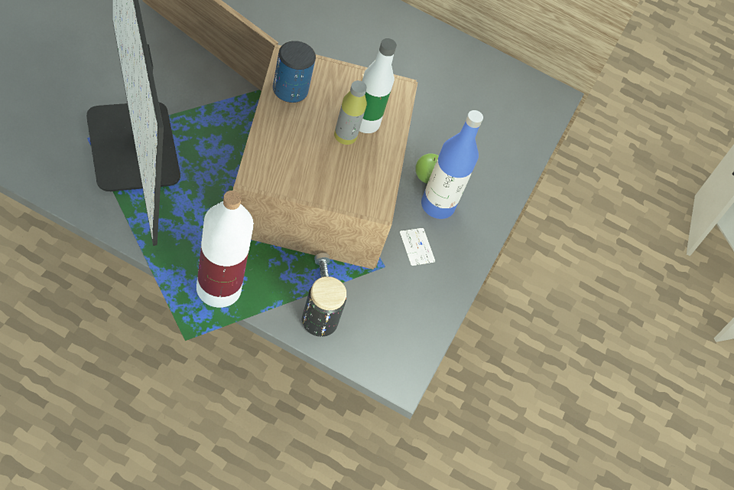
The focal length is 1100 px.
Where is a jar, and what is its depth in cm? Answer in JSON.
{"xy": [324, 306], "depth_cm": 205.0}
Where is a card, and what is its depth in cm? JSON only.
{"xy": [417, 246], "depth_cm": 230.5}
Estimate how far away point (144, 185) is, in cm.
213.2
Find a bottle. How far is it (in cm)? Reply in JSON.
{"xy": [378, 86], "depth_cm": 211.6}
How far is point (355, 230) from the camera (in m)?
2.152
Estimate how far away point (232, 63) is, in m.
2.454
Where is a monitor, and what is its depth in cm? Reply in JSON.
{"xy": [144, 121], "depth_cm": 199.1}
